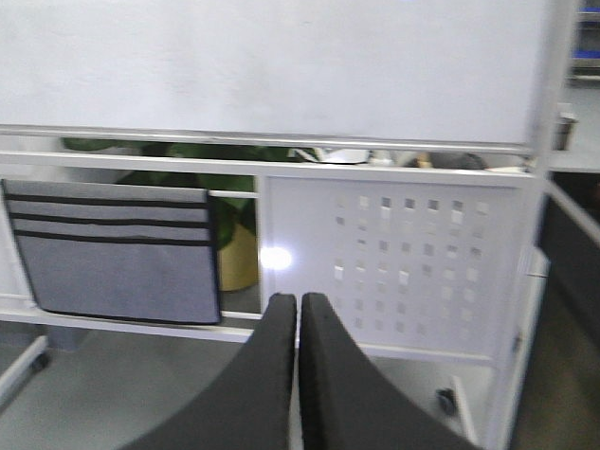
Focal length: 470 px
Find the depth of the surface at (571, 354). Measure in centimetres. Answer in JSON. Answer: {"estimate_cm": 75.8}
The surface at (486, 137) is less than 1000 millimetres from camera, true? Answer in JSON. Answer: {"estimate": true}
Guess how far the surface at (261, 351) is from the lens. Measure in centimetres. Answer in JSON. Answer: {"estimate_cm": 8.8}
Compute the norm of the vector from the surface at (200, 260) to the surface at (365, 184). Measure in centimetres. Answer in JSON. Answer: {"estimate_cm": 34.2}
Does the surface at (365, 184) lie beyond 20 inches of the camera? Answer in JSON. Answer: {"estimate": true}
